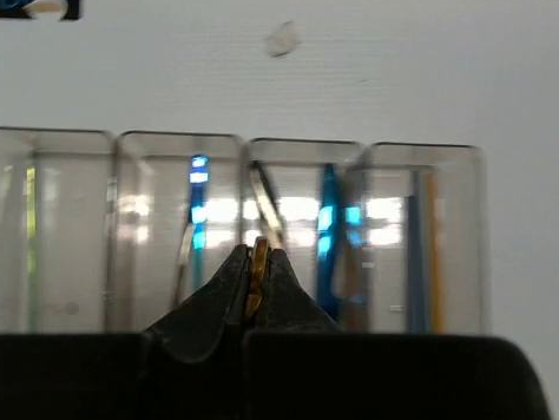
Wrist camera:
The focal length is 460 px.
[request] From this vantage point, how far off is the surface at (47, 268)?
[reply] about 12.9in
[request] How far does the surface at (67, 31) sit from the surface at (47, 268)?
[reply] about 7.0in
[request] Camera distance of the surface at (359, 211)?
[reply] about 13.9in
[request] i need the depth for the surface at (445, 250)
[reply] about 14.2in
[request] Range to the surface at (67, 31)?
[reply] about 13.6in
